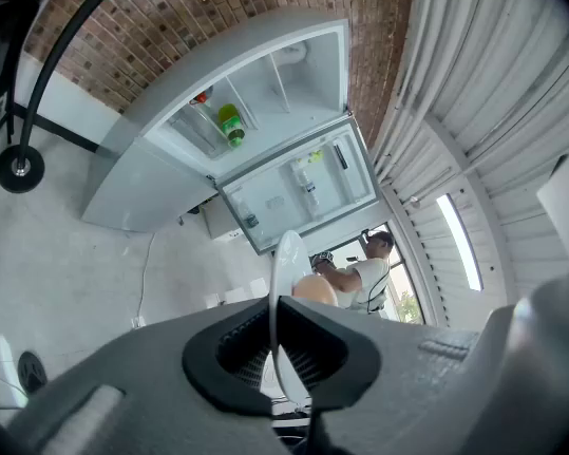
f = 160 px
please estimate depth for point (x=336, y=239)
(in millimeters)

~3196 mm

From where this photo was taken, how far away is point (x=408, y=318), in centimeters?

~297.9 cm

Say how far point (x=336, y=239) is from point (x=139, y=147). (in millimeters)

~3251 mm

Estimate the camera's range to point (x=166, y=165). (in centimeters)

~51.8 cm

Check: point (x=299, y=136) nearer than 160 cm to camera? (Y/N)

Y

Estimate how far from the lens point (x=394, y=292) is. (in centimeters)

~316.8 cm

